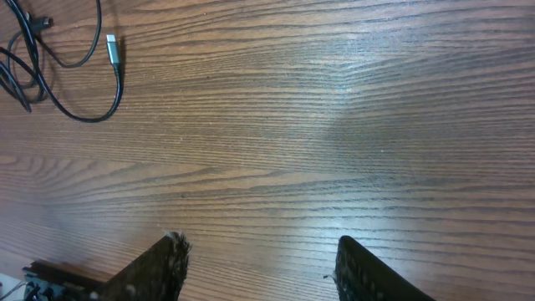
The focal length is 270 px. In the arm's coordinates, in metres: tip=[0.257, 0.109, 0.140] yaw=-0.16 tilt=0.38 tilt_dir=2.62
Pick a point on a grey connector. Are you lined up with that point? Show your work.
Grey connector: at (114, 54)
Where the gripper would land: (329, 142)
Offset right in the image ≈ -0.228 m
Offset up in the image ≈ 0.073 m
Image right, in the arm's axes = (cos(yaw), sin(yaw)) = (cos(-0.16), sin(-0.16)) = (0.987, -0.159)
Image up, in the arm's axes = (-sin(yaw), cos(yaw)) = (0.159, 0.987)
Move = offset right · image right + offset up · image up = -0.228 · (0.987, -0.159) + 0.073 · (0.159, 0.987) = (-0.213, 0.108) m
Goal = tip + move = (0.257, 0.109) + (-0.213, 0.108) = (0.044, 0.217) m
Distance to move = √((-0.213)² + 0.108²) = 0.239 m
Lined up (within 0.02 m)? 0.239 ≥ 0.02, so no
